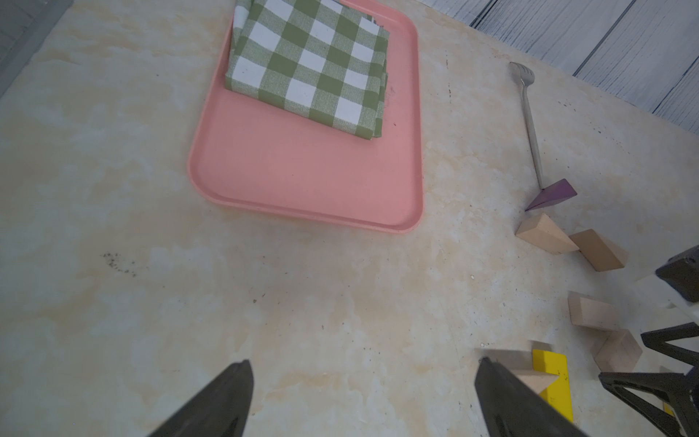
Q: Find out if the purple wedge at (553, 195) is farther than 50 centimetres from the camera
Yes or no?
A: No
Q: distance from camera to the spot at (241, 113)?
A: Around 23.7 centimetres
Q: Let me know the depth of the spot at (566, 266).
A: Around 31.0 centimetres
Q: The spot at (611, 308) or the spot at (252, 212): which one is farther away from the camera?
A: The spot at (611, 308)
Q: Need depth of the spot at (280, 165) from the camera.
A: Around 23.4 centimetres
Q: The spot at (336, 104) and the spot at (514, 244): which is further from the camera?
A: The spot at (514, 244)
